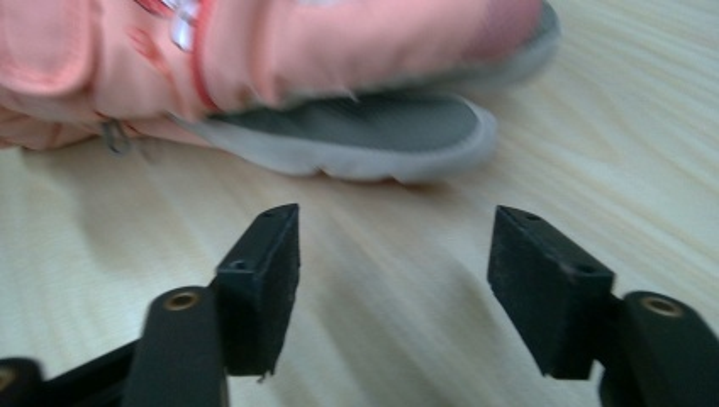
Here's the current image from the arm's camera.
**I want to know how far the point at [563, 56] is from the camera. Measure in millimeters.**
160 mm

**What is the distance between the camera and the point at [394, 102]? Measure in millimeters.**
139 mm

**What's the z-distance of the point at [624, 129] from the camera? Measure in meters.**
0.142 m

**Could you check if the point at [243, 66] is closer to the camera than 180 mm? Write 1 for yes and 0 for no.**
1

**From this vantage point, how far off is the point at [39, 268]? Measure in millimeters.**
129 mm

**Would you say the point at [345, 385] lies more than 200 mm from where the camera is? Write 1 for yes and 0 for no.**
0

